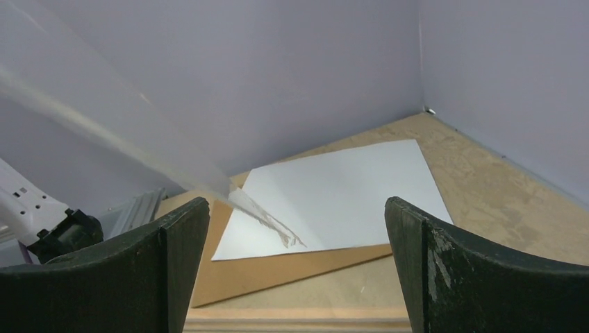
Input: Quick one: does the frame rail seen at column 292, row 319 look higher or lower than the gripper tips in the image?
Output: In the image, the frame rail seen at column 292, row 319 appears lower than the gripper tips.
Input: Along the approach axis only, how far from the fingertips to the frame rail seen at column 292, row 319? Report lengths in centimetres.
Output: Something like 1.2 cm.
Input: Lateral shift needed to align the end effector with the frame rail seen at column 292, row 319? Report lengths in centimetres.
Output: Close to 0.9 cm to the left.
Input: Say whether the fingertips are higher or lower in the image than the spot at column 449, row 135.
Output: The fingertips are lower in the image.
